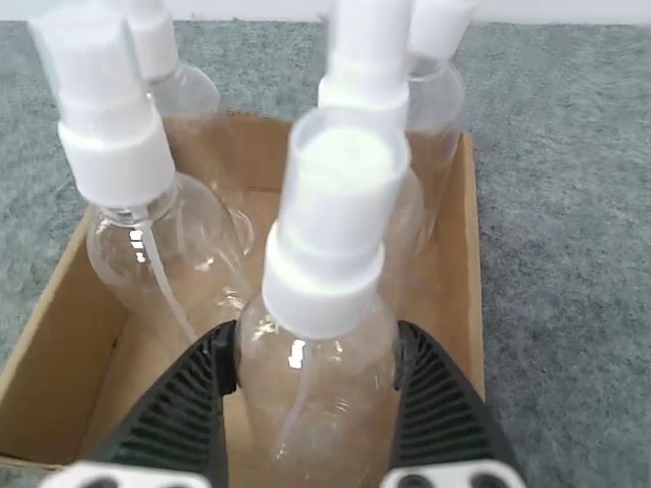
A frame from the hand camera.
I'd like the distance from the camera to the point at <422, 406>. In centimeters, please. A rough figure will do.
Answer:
10 centimeters.
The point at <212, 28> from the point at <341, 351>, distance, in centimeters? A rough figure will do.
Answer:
32 centimeters.
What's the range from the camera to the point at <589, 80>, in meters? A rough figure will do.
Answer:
0.31 meters.
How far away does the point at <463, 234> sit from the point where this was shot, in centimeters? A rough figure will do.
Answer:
19 centimeters.
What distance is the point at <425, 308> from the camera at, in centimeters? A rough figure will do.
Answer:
22 centimeters.
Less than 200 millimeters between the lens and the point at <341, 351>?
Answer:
Yes.
